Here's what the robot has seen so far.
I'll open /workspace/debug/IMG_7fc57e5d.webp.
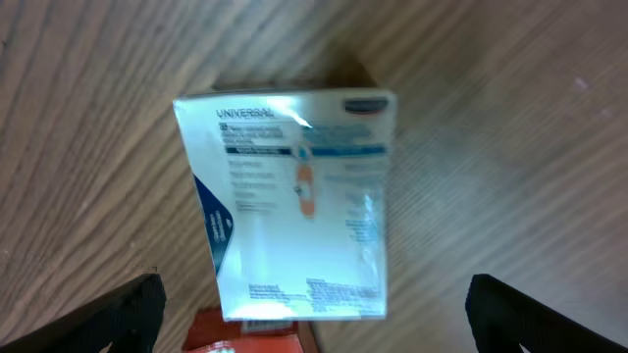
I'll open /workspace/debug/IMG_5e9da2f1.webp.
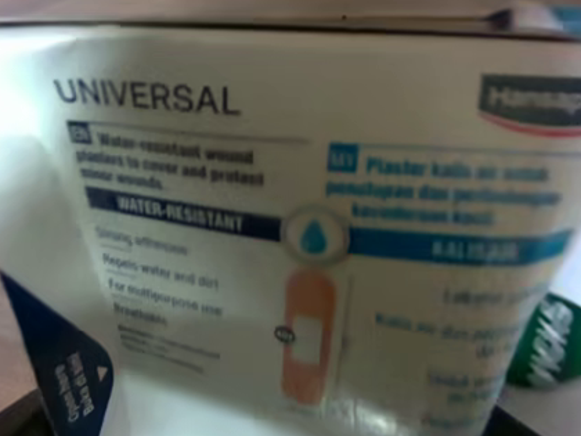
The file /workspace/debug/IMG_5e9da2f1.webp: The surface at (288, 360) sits 6.8 cm from the camera.
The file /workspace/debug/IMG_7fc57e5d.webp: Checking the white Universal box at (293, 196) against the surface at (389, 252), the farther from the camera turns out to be the surface at (389, 252).
